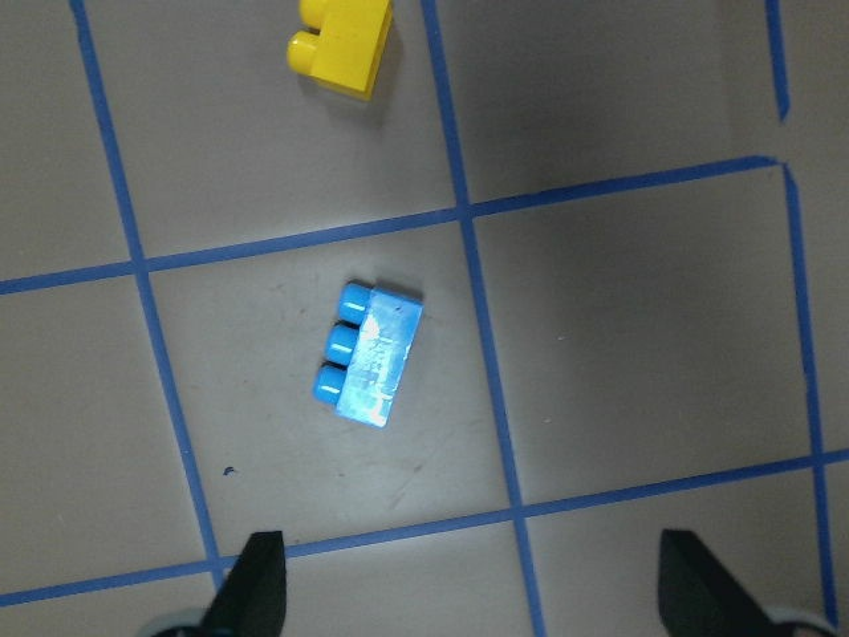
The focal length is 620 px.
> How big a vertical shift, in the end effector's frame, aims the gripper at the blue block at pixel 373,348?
up 0.8 cm
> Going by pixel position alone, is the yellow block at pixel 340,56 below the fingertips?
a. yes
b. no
b. no
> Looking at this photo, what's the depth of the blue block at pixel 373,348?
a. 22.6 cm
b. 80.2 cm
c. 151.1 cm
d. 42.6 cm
d. 42.6 cm
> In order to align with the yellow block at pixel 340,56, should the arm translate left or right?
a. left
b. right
a. left
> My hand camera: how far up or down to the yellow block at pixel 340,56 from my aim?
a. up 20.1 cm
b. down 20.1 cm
a. up 20.1 cm
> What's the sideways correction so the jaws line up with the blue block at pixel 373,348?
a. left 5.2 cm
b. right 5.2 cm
a. left 5.2 cm
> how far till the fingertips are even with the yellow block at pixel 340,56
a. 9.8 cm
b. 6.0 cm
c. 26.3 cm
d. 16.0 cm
c. 26.3 cm
